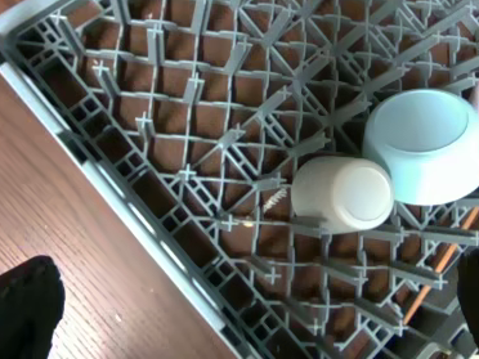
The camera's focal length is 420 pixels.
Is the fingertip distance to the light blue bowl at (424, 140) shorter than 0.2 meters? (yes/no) No.
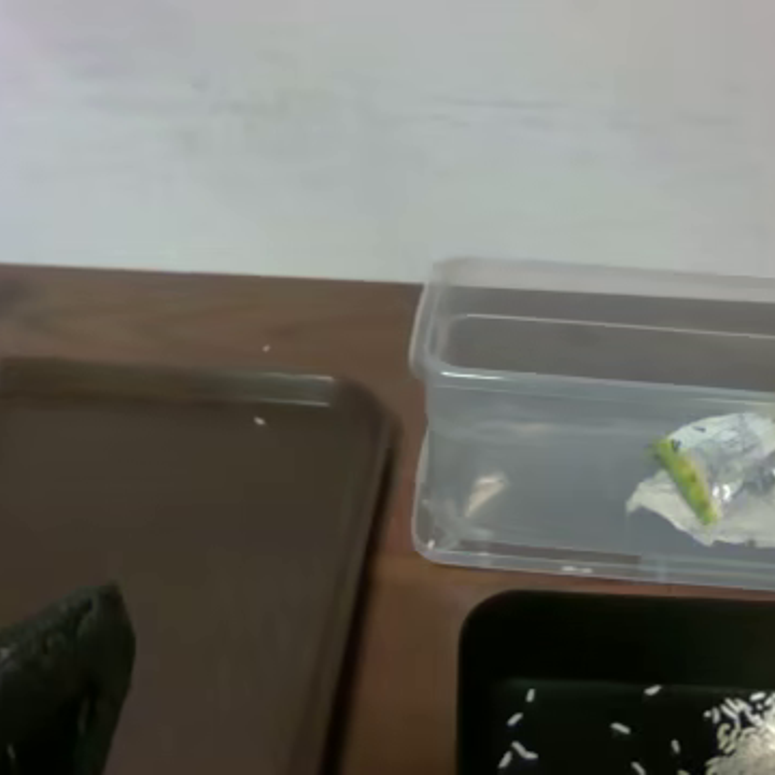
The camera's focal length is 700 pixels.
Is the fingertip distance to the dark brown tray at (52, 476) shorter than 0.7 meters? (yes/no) Yes.
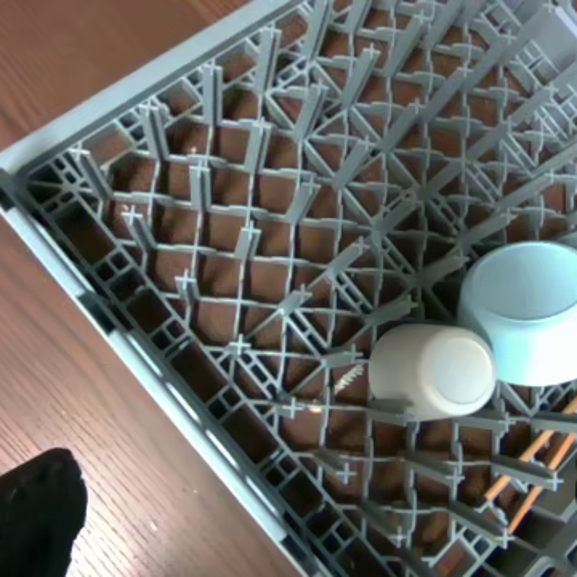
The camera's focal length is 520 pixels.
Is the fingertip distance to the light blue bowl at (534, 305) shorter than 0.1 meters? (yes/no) No.
